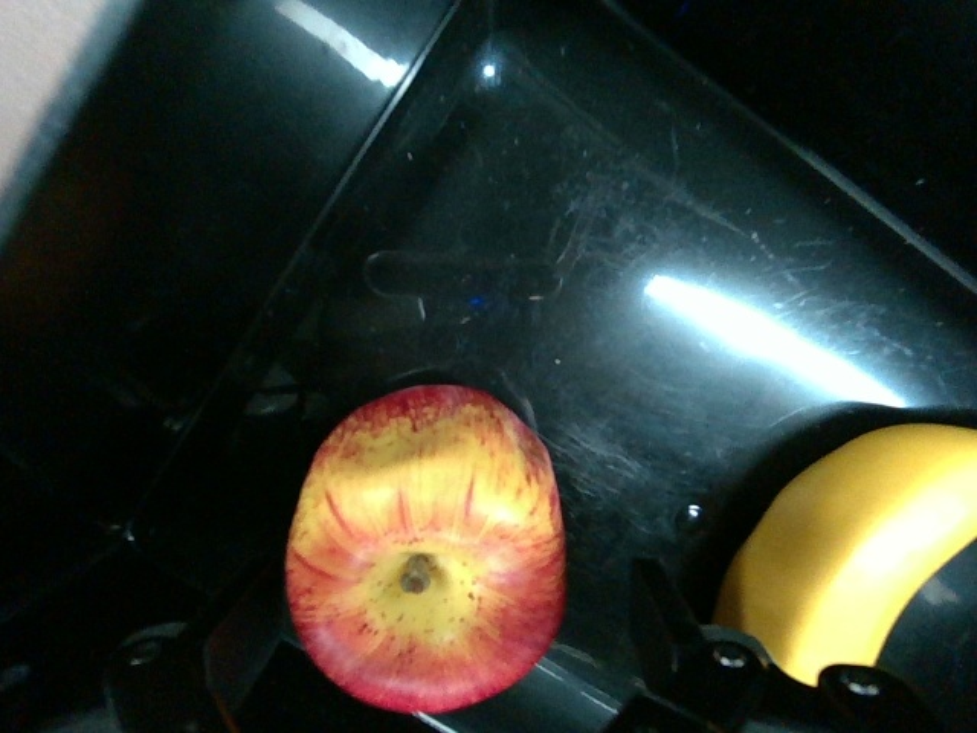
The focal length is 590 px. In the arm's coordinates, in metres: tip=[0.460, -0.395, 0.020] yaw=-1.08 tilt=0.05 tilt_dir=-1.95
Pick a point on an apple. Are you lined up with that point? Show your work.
Apple: at (425, 558)
Spot straight below the gripper: (456, 596)
Gap right in the image ≈ -0.006 m
Gap up in the image ≈ 0.028 m
Image right, in the arm's axes = (cos(yaw), sin(yaw)) = (cos(-1.08), sin(-1.08)) = (0.471, -0.882)
Image up, in the arm's axes = (-sin(yaw), cos(yaw)) = (0.882, 0.471)
Move = gap right × image right + gap up × image up = -0.006 × (0.471, -0.882) + 0.028 × (0.882, 0.471) = (0.022, 0.018) m
Target = tip + move = (0.460, -0.395) + (0.022, 0.018) = (0.482, -0.377) m
Length of the move = √(0.022² + 0.018²) = 0.028 m
Lined up (within 0.02 m)? 0.028 ≥ 0.02, so no
